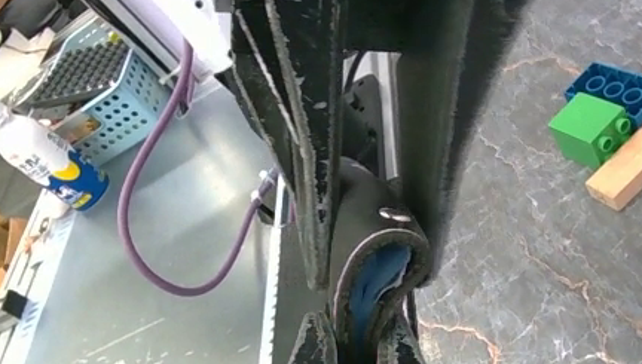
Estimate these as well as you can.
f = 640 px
> How far does the camera sit from pixel (52, 284)?
1: 172.8 centimetres
2: 51.9 centimetres
3: 77.5 centimetres
4: 115.7 centimetres
3
> How far back from the lens is pixel (641, 79)?
1: 11.4 centimetres
2: 41.3 centimetres
3: 6.0 centimetres
4: 21.7 centimetres
2
> Tell me by how much pixel (78, 296) is farther from the camera than pixel (330, 28).
1: 57.6 centimetres
2: 102.0 centimetres
3: 32.5 centimetres
4: 180.6 centimetres
1
> What's the distance from my viewpoint to pixel (571, 182)?
1: 7.7 centimetres
2: 42.0 centimetres
3: 13.6 centimetres
4: 23.9 centimetres
2
> What's the range from the camera to pixel (391, 338)?
1: 118.6 centimetres
2: 25.8 centimetres
3: 55.3 centimetres
4: 12.0 centimetres
4
> If I drew a straight line from pixel (641, 79) to pixel (571, 182), how long would it be?
1: 2.0 centimetres
2: 7.9 centimetres
3: 3.2 centimetres
4: 5.1 centimetres
2
> What's the 3D distance pixel (52, 284) to pixel (78, 296)?
1: 5.1 centimetres
2: 11.0 centimetres
3: 7.5 centimetres
3
> Give me the range from the camera to pixel (419, 46).
1: 10.0 centimetres
2: 17.7 centimetres
2
